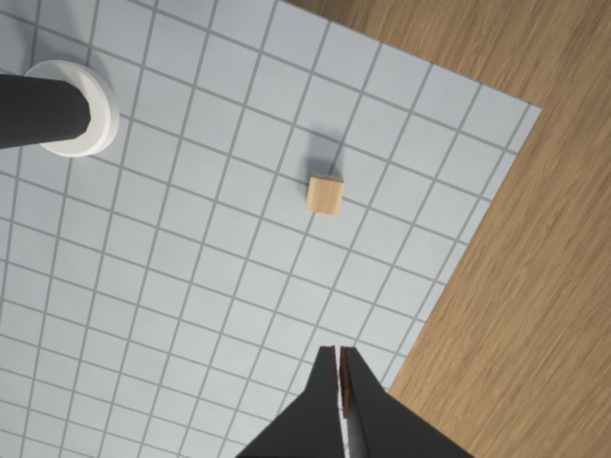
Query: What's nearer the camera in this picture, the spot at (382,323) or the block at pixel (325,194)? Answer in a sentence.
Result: Of the spot at (382,323) and the block at pixel (325,194), the one in front from the camera's view is the block at pixel (325,194).
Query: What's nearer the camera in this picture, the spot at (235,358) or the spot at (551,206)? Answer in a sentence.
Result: Of the spot at (235,358) and the spot at (551,206), the one in front from the camera's view is the spot at (235,358).
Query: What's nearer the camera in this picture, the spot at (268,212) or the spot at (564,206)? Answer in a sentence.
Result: Of the spot at (268,212) and the spot at (564,206), the one in front from the camera's view is the spot at (268,212).
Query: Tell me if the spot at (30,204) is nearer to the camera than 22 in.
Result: Yes.
